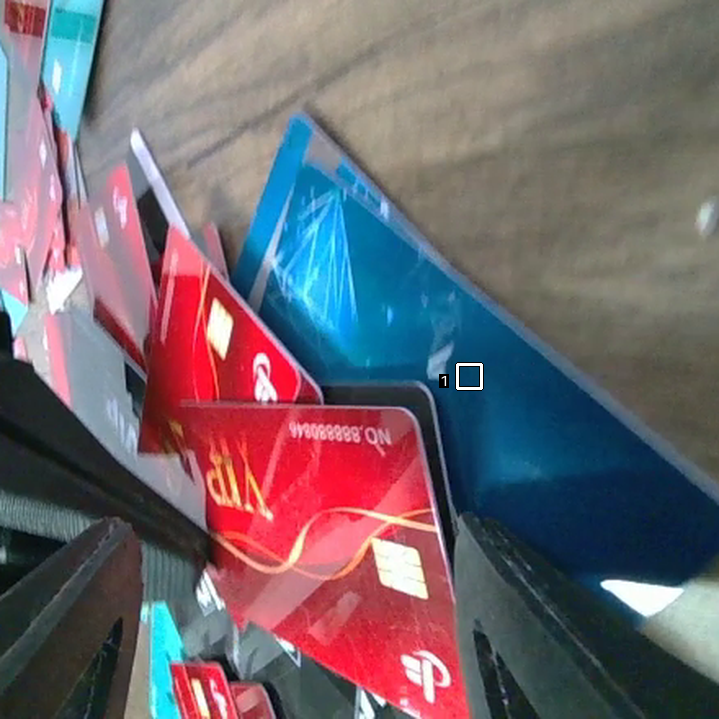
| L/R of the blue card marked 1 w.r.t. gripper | right |
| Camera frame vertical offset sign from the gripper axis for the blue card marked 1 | up |
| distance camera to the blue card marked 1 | 94 mm |
